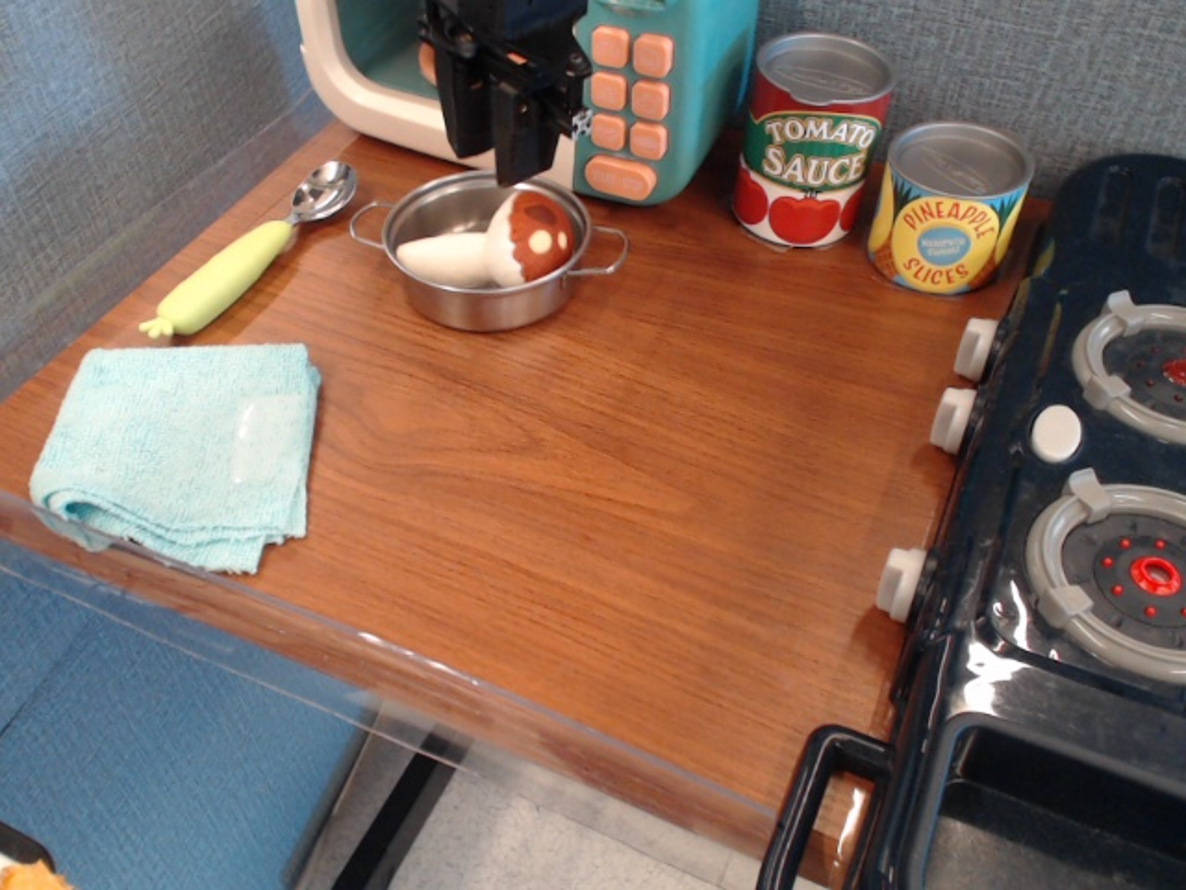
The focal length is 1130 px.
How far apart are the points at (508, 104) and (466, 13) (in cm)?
3.9
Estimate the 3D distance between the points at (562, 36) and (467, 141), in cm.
7.5
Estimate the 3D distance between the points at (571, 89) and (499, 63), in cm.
4.7
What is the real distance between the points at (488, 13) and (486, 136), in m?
0.075
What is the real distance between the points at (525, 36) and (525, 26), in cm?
0.4
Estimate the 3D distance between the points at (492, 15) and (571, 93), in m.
0.042
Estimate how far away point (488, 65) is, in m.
0.457
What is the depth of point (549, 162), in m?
0.482
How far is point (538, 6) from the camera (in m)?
0.436
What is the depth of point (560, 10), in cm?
44.5
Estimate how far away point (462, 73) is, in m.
0.469
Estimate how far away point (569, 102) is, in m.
0.431
